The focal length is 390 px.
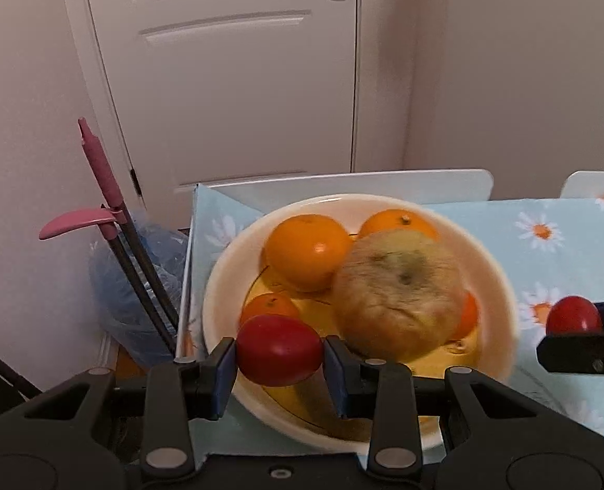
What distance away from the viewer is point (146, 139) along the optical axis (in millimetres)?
1163

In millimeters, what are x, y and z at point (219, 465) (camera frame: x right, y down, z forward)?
(-14, 38, 59)

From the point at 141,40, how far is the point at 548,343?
1.161m

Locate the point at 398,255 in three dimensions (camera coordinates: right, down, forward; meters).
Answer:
(0.048, 0.005, 0.191)

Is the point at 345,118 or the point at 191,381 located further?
the point at 345,118

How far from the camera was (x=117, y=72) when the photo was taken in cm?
98.8

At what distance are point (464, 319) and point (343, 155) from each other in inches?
45.14

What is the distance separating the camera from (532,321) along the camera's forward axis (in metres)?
0.257

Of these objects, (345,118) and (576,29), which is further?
(345,118)

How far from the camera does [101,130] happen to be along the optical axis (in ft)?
3.591

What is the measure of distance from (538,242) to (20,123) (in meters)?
0.939

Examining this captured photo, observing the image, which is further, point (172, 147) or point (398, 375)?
point (172, 147)

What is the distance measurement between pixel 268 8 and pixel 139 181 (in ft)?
2.379

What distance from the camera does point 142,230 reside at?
0.820 metres

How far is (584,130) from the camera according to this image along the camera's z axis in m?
0.479

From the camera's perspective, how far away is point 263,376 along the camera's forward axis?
0.456ft

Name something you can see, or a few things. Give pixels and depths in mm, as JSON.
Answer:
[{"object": "cream bowl", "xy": [503, 294], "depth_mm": 234}, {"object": "red fruit", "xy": [279, 349], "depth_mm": 139}, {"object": "white door", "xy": [235, 44], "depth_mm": 1000}, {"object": "blue bag", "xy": [110, 289], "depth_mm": 822}]

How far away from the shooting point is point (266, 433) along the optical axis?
0.667ft
